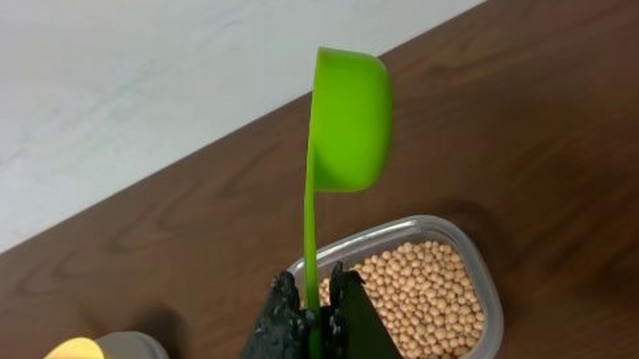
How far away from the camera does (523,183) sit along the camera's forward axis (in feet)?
1.272

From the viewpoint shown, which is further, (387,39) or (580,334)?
(387,39)

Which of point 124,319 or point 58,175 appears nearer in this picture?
point 124,319

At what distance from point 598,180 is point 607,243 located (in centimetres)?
5.6

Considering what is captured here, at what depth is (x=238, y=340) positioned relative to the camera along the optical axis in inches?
17.07

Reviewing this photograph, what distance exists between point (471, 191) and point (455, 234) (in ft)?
0.346

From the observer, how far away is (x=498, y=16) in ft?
1.693

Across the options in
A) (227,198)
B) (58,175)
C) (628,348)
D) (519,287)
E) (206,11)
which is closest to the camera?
(628,348)

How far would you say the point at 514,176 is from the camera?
1.296 feet

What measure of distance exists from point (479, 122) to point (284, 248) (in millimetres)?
243

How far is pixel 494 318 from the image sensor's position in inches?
10.79

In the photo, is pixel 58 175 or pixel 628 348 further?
pixel 58 175

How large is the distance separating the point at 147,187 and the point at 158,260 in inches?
5.89

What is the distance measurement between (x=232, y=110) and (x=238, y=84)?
0.043 m

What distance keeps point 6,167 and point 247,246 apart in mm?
409

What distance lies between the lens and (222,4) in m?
0.495

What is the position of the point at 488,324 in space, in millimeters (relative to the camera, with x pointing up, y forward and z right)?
(-89, 274, 104)

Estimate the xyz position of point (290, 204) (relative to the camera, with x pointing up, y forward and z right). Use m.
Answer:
(-0.029, 0.503, -0.035)

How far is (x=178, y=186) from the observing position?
2.041ft

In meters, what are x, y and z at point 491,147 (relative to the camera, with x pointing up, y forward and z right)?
(0.031, 0.423, 0.165)

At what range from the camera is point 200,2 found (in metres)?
0.489

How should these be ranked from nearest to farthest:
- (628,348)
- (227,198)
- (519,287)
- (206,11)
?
1. (628,348)
2. (519,287)
3. (206,11)
4. (227,198)

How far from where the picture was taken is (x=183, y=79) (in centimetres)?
55.7
